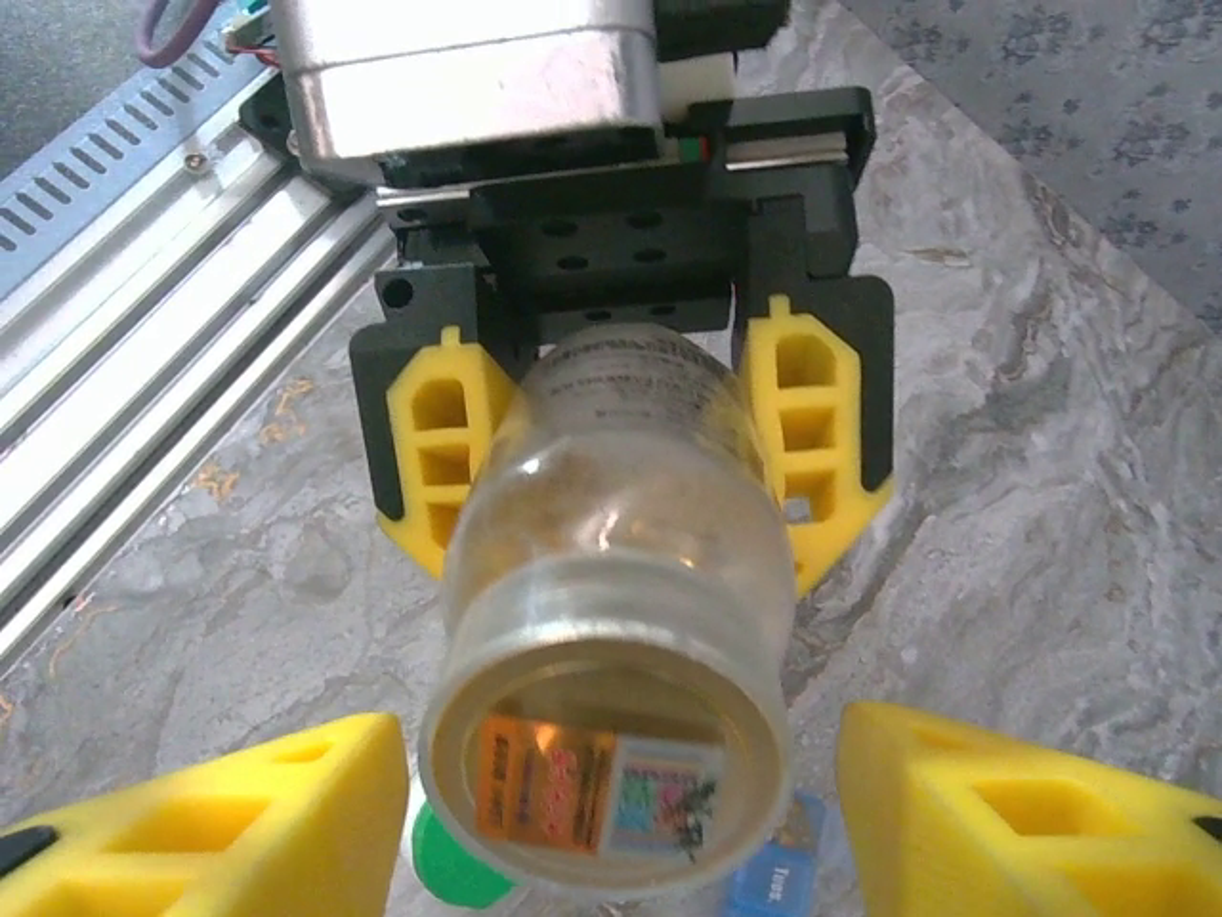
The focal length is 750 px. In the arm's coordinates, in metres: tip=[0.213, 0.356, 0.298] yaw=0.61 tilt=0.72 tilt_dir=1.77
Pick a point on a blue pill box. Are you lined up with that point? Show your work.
Blue pill box: pixel (783, 874)
Where the gripper would land if lowered straight down: (622, 741)
Error right in the image ≈ 0.173 m
Error up in the image ≈ -0.109 m
Image right, in the arm's axes = (cos(yaw), sin(yaw)) = (cos(0.61), sin(0.61)) = (0.820, 0.573)
Image up, in the arm's axes = (-sin(yaw), cos(yaw)) = (-0.573, 0.820)
Move = error right · image right + error up · image up = 0.173 · (0.820, 0.573) + (-0.109) · (-0.573, 0.820) = (0.204, 0.010) m
Target = tip + move = (0.213, 0.356) + (0.204, 0.010) = (0.417, 0.366) m
Distance to move = √(0.204² + 0.010²) = 0.204 m
Lined up (within 0.02 m)? 0.204 ≥ 0.02, so no
